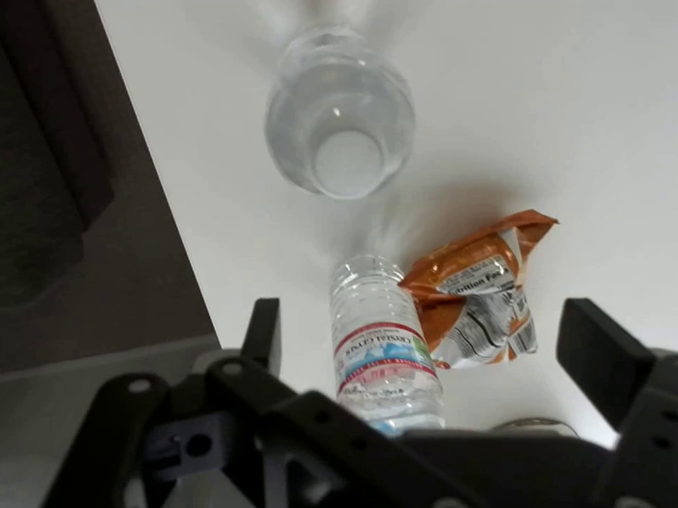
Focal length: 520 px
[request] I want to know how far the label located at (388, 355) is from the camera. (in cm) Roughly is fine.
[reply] 30
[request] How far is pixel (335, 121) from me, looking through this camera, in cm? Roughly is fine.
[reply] 17
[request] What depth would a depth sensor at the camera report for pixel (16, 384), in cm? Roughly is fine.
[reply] 141
